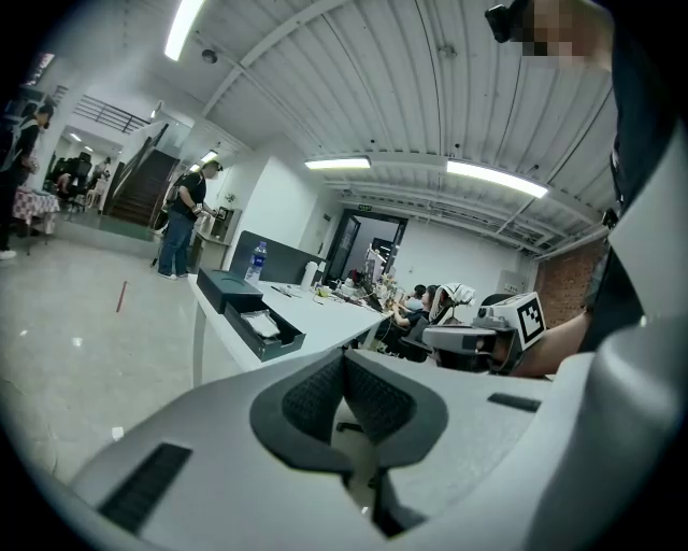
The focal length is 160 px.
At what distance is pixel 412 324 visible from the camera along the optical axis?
56.76 inches

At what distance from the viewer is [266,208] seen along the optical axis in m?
2.605

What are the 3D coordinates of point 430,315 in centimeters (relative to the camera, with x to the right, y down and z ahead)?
(82.0, 39.9, 138.3)

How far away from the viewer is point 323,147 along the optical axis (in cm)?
247.9

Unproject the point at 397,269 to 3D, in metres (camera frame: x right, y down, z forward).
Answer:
(1.267, -0.085, 3.662)

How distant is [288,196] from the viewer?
2884 mm

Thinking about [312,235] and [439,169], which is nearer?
[439,169]

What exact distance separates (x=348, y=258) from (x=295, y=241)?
1547mm

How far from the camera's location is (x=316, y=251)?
4133mm

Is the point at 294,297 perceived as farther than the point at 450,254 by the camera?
No

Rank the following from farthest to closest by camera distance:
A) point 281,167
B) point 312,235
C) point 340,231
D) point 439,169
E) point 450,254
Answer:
1. point 340,231
2. point 312,235
3. point 450,254
4. point 281,167
5. point 439,169

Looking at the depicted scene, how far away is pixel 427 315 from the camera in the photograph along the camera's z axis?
143.8 centimetres

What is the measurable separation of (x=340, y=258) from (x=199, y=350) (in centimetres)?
391.5

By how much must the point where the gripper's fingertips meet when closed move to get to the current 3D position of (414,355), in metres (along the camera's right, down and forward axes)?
(0.687, 0.748, 1.290)

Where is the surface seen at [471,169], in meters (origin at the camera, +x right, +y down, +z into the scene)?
(1.433, -1.158, 1.340)

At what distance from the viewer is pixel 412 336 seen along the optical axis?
1.421 m

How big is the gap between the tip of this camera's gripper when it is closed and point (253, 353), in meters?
0.316

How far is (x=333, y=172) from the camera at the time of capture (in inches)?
124.11

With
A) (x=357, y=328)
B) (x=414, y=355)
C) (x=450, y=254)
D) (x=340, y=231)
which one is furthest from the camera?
(x=340, y=231)

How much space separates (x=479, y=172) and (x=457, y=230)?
2.103 meters

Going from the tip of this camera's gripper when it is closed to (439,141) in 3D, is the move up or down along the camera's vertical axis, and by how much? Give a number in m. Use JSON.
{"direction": "up", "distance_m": 1.718}

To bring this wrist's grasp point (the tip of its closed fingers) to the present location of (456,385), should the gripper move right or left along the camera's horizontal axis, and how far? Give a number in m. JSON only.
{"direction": "right", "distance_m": 0.035}

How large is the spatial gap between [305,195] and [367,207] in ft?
5.338

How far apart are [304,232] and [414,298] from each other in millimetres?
2664

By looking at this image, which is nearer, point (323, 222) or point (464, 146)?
point (464, 146)

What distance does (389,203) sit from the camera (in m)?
3.600

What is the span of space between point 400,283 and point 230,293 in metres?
3.581
